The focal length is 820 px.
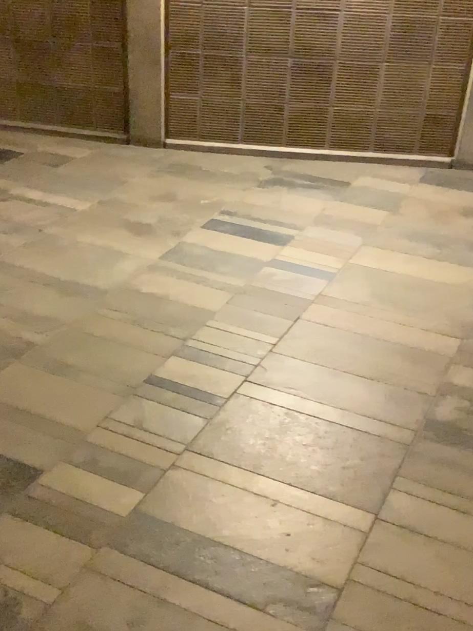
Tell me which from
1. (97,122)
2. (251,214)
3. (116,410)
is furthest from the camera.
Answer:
(97,122)

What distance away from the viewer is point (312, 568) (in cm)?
207

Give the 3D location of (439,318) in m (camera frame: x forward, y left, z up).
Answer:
(3.26, -0.80, -0.01)

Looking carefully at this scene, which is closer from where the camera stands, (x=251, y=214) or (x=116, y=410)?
(x=116, y=410)

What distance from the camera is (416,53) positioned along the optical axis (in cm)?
457

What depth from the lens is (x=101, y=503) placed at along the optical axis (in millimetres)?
2251

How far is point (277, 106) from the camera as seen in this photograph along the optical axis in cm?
481

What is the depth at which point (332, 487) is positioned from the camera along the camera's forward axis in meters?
2.35

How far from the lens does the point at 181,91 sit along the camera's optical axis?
483cm

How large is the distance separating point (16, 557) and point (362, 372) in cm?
137

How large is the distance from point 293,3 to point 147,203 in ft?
4.57

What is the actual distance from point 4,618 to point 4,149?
3.46 metres

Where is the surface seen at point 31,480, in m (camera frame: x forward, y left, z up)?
(2.32, 0.59, -0.47)

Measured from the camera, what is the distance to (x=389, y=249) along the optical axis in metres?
3.83

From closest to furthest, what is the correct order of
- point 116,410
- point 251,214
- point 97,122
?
point 116,410
point 251,214
point 97,122

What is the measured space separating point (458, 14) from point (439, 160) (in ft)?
2.62

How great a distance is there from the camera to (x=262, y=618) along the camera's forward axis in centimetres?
192

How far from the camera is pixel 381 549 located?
2146mm

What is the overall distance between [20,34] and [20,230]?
1614mm

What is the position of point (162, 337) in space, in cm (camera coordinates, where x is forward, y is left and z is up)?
(304, 28, -8)

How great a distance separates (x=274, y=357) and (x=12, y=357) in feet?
3.07
